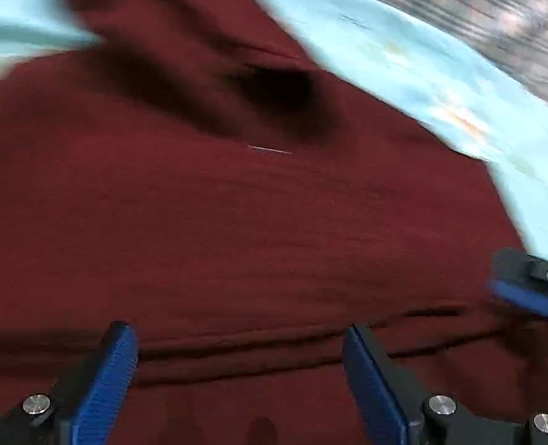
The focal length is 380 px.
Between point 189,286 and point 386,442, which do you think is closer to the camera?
point 386,442

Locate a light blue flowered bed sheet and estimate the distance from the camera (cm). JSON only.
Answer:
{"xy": [433, 59], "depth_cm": 44.4}

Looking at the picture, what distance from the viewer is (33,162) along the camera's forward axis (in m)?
0.164

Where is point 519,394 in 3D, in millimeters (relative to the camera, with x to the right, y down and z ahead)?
(169, 114, 200)

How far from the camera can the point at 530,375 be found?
0.212 metres

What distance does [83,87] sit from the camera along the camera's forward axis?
0.674ft

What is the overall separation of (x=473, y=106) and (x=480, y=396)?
376 mm

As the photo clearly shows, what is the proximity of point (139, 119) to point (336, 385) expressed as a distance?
18.1 centimetres

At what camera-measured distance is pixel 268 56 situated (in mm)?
256

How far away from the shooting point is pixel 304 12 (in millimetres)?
369

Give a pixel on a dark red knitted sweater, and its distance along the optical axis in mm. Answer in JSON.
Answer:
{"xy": [172, 209], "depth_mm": 187}

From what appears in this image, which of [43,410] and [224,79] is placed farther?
[224,79]

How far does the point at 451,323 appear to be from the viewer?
8.54 inches

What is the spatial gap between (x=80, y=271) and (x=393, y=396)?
0.131 meters

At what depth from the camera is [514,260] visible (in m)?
0.180

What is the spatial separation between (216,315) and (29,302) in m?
0.081

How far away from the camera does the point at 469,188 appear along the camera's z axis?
32.4cm

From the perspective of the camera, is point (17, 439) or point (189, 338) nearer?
point (17, 439)

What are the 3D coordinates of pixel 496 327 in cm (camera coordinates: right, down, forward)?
(15.7, 7.2, 22.7)
